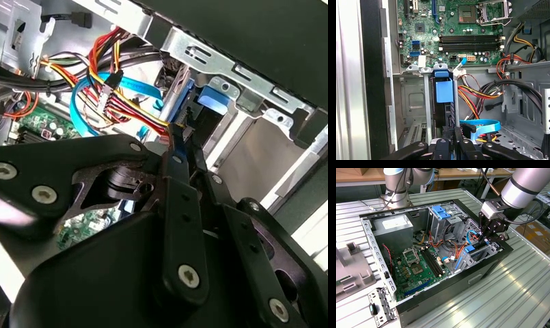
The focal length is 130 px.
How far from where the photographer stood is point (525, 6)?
0.828 ft

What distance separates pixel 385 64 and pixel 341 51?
232 mm

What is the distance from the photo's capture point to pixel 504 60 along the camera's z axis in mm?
295

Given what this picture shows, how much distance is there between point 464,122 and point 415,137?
9.3cm

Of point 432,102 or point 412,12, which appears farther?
point 412,12

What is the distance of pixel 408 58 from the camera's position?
294mm

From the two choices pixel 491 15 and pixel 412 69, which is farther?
pixel 491 15

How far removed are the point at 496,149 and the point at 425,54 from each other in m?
0.244

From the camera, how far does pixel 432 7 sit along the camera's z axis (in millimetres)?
299

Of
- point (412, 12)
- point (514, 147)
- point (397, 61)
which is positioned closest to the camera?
point (514, 147)

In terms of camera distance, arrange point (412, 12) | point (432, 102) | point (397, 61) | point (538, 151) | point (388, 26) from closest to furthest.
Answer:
point (388, 26), point (432, 102), point (538, 151), point (397, 61), point (412, 12)

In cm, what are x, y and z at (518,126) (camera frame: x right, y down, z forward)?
(16.4, 9.7, 28.3)

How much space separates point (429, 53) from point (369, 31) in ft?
0.550

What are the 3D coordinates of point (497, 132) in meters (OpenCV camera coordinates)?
(0.119, 0.110, 0.285)

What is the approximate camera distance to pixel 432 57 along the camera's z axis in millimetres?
299

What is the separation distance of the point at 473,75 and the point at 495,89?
0.206 ft

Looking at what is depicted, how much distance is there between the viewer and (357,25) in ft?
0.987

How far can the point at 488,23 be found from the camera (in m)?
0.308

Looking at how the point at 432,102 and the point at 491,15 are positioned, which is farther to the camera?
the point at 491,15

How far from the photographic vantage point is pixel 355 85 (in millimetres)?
303

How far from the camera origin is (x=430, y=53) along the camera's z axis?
11.67 inches

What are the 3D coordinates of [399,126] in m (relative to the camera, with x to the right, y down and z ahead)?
(-0.086, 0.089, 0.262)
